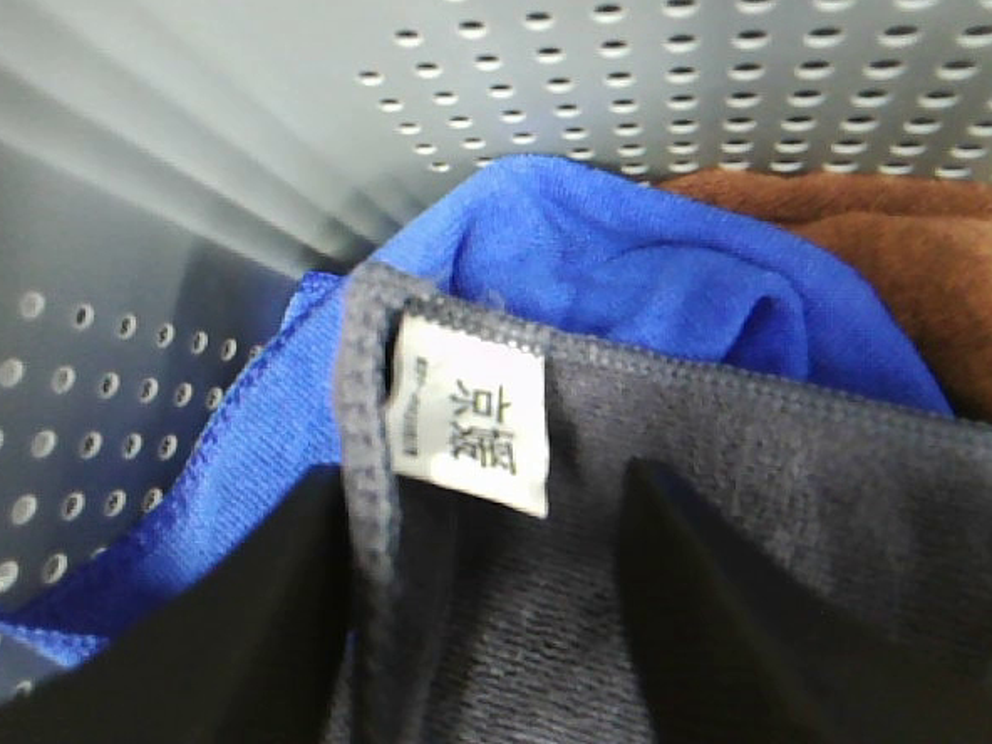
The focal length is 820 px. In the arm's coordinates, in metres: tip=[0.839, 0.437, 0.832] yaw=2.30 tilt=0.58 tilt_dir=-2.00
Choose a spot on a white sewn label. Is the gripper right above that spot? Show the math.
White sewn label: at (465, 413)
Going straight down, the gripper lands at: (505, 513)
Offset right in the image ≈ -0.003 m
Offset up in the image ≈ 0.016 m
Image right, in the arm's axes = (cos(yaw), sin(yaw)) = (cos(2.30), sin(2.30)) = (-0.666, 0.746)
Image up, in the arm's axes = (-sin(yaw), cos(yaw)) = (-0.746, -0.666)
Move = offset right × image right + offset up × image up = -0.003 × (-0.666, 0.746) + 0.016 × (-0.746, -0.666) = (-0.010, -0.013) m
Goal = tip + move = (0.839, 0.437) + (-0.010, -0.013) = (0.829, 0.424) m
Distance to move = √((-0.010)² + (-0.013)²) = 0.016 m
Lined up (within 0.02 m)? 0.016 < 0.02, so yes
